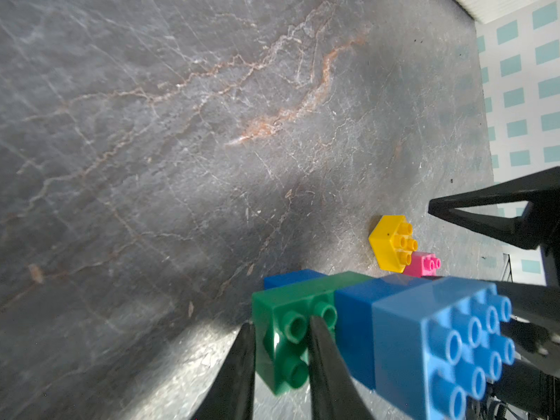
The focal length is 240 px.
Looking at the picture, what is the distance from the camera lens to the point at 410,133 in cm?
25.2

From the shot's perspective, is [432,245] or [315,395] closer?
[315,395]

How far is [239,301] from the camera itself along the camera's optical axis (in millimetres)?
120

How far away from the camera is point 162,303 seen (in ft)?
0.322

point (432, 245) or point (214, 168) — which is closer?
point (214, 168)

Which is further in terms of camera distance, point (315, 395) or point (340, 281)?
point (340, 281)

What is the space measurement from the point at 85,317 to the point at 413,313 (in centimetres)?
11.5

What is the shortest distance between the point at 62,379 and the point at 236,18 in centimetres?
16.2

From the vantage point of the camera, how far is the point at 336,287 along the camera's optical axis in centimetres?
11.1

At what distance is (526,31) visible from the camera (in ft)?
1.451

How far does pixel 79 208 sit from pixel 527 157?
0.733m

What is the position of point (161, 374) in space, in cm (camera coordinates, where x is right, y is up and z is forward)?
(-4.9, -6.3, 9.7)

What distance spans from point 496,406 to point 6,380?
23.00 inches

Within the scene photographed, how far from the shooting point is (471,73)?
1.413ft

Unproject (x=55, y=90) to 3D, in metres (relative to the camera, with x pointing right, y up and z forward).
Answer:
(-0.077, 0.038, 0.079)

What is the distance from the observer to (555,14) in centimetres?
41.2

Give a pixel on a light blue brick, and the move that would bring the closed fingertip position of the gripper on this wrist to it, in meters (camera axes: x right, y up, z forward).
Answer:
[441, 345], offset (0.051, 0.008, -0.021)

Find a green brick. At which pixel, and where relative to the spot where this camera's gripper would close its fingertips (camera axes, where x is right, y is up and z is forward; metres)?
[288, 327], offset (0.004, 0.008, -0.009)

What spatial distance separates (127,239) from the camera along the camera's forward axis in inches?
3.58
